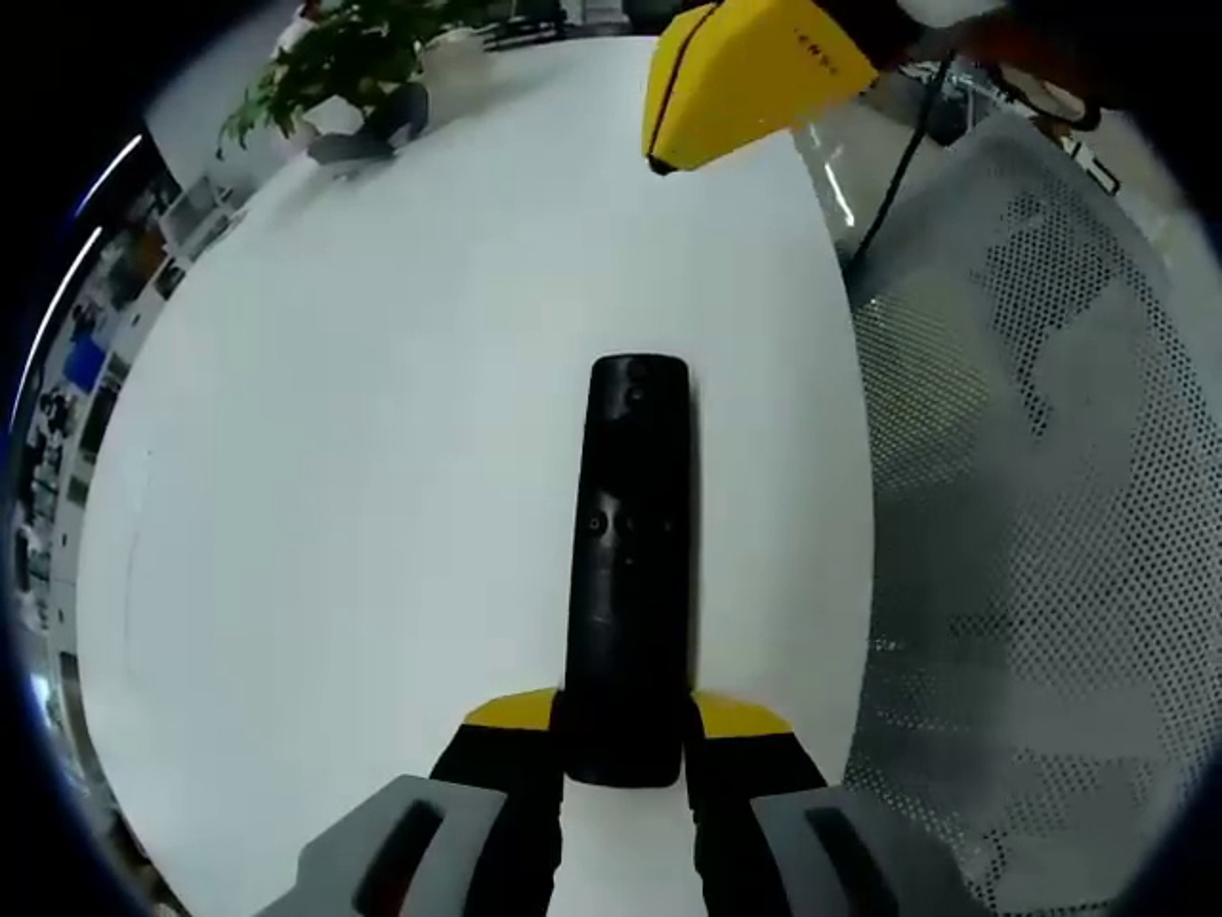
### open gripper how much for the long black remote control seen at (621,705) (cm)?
3.5

